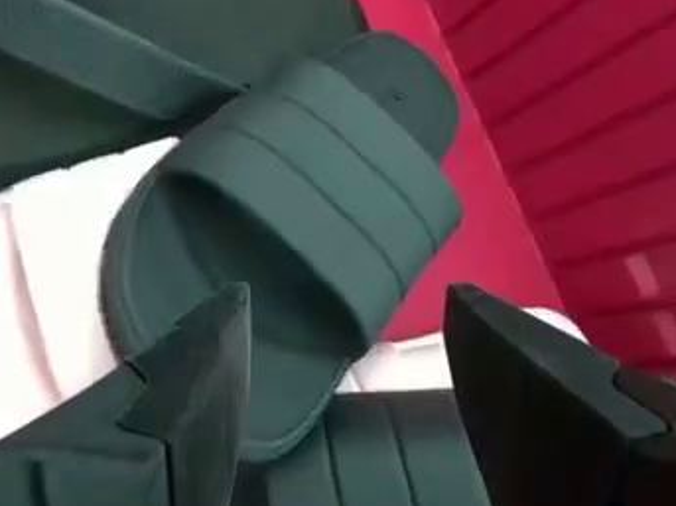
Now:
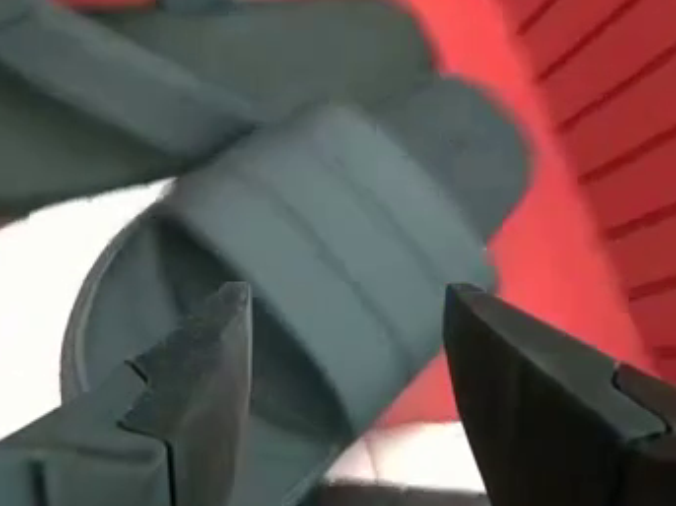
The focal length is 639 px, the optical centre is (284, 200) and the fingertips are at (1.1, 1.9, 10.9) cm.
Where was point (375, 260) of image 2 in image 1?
[366, 201]
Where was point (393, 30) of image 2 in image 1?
out of view
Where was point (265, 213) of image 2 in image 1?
[269, 162]
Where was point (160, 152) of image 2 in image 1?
[135, 117]
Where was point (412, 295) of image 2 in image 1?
[398, 228]
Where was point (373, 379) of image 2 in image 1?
[377, 300]
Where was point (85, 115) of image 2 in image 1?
[56, 83]
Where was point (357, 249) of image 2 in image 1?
[351, 192]
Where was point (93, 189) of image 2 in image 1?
[71, 159]
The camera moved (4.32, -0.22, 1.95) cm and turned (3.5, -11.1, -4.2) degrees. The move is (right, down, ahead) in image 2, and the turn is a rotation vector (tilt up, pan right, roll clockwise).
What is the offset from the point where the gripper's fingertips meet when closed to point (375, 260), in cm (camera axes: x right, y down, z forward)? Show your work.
In image 1: (366, 201)
Lens distortion: small
Corrected for the turn = (366, 201) rotated by (-3.5, 11.1, 4.2) degrees = (495, 252)
Parallax in x = 495 − 375 = 120 px
Pixels from centre = 495 − 284 = 211 px
Depth = (focal length × move right − pixels from centre × move ahead) ÷ parallax = (639 × 4.32 − 211 × 1.95) ÷ 120 = (2760.48 − 411.45) ÷ 120 = 2349.03 ÷ 120 = 19.6 cm
Right of the camera = (x − centre x) × depth ÷ focal length = (375 − 284) × 19.6 ÷ 639 = 2.8 cm
Down from the camera = (y − centre y) × depth ÷ focal length = (260 − 200) × 19.6 ÷ 639 = 1.8 cm
Offset = (right, down, depth) − fingertips = (2.8, 1.8, 19.6) − (1.1, 1.9, 10.9) = (1.7, -0.1, 8.7) cm
Between the fingers? no
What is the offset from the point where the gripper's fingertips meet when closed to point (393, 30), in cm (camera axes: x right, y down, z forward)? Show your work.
In image 1: out of view, so can't triangulate
Depth ≈ 34.2 cm
Right of the camera = (x − centre x) × depth ÷ focal length = (393 − 284) × 34.2 ÷ 639 = 5.8 cm
Down from the camera = (y − centre y) × depth ÷ focal length = (30 − 200) × 34.2 ÷ 639 = -9.1 cm
Offset = (right, down, depth) − fingertips = (5.8, -9.1, 34.2) − (1.1, 1.9, 10.9) = (4.7, -11.0, 23.3) cm
Between the fingers? no
